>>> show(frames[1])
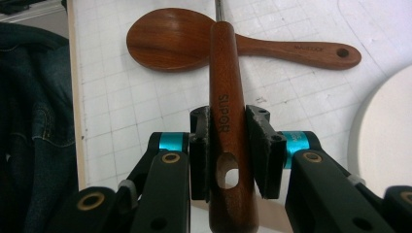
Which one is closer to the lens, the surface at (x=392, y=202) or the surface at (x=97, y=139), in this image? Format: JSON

{"result": "surface at (x=392, y=202)"}

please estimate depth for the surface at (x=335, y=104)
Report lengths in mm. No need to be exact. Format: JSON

{"result_mm": 180}

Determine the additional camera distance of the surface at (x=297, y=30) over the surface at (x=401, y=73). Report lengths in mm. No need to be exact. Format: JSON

{"result_mm": 37}

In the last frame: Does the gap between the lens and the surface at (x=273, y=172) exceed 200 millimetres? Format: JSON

{"result": false}

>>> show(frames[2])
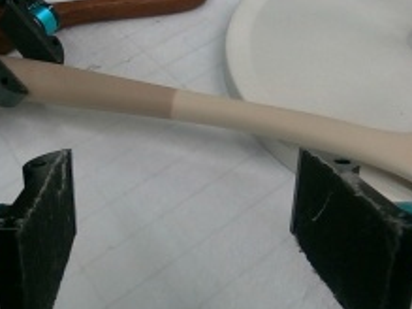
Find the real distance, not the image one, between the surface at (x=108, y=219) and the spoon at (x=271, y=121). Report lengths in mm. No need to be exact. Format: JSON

{"result_mm": 82}

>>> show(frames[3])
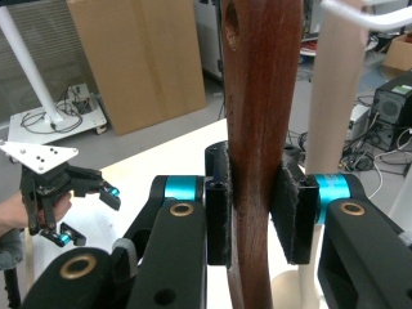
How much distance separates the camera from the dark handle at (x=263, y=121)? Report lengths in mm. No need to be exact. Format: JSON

{"result_mm": 77}

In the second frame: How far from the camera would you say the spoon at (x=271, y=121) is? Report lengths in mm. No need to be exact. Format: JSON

{"result_mm": 180}

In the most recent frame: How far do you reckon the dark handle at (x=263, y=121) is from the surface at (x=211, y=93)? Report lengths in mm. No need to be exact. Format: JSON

{"result_mm": 2458}

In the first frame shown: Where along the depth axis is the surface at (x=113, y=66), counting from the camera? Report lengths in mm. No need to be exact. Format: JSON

{"result_mm": 213}

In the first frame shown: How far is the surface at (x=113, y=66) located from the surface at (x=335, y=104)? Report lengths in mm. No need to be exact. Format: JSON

{"result_mm": 211}

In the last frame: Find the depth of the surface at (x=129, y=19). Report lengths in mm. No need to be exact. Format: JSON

{"result_mm": 1724}

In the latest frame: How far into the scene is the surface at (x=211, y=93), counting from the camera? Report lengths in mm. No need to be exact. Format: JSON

{"result_mm": 2476}

